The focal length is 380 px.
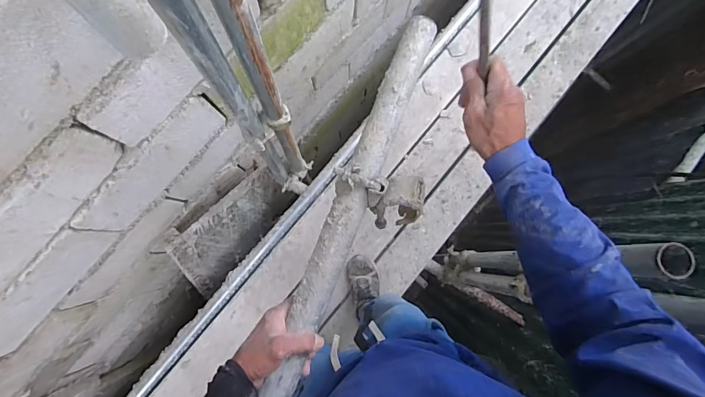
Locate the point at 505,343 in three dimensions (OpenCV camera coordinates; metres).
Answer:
(0.612, 0.582, 1.536)

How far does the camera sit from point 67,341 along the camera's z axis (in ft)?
3.795

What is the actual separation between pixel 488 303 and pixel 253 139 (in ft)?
3.539

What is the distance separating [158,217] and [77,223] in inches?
11.19

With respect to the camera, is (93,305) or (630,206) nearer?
(93,305)

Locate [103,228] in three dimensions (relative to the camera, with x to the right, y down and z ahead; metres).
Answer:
(-0.583, 0.071, 0.898)

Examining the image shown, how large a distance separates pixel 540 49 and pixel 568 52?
0.120 m

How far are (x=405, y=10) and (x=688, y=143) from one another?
1181 mm

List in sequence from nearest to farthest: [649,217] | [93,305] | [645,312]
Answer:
1. [645,312]
2. [93,305]
3. [649,217]

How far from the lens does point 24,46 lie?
47.3 cm

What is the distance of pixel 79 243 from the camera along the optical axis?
87.0 cm

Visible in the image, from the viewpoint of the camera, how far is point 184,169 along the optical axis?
102.6cm

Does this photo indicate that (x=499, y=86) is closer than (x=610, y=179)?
Yes

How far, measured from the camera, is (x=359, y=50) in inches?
60.64

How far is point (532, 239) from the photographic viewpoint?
17.05 inches

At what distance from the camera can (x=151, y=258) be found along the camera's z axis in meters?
1.281

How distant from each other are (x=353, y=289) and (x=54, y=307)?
84.0cm

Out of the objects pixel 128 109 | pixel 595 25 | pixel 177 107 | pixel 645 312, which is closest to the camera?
pixel 645 312

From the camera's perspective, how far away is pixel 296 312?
49.8 cm

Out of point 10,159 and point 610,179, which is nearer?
point 10,159

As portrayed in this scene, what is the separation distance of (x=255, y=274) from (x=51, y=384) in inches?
29.22

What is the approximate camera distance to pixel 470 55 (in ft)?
4.844

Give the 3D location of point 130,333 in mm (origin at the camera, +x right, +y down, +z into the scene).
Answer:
(-903, 546, 1557)
